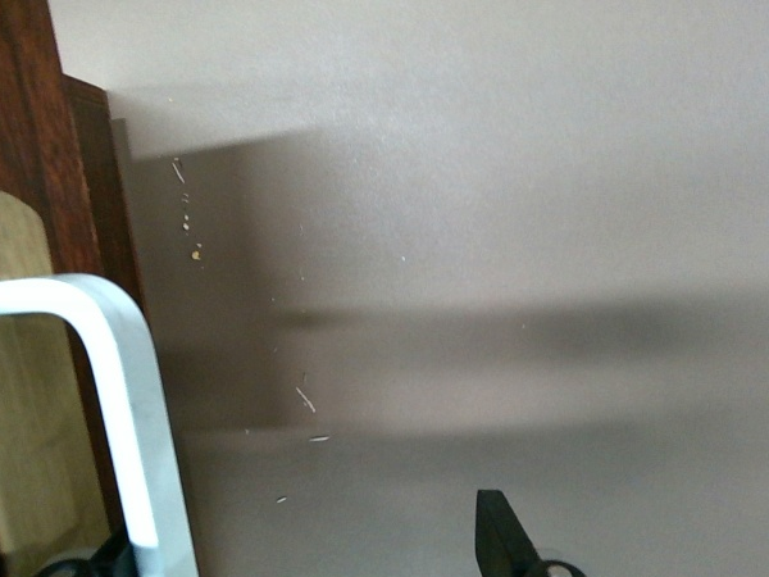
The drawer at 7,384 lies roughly 99 mm from the fingertips.
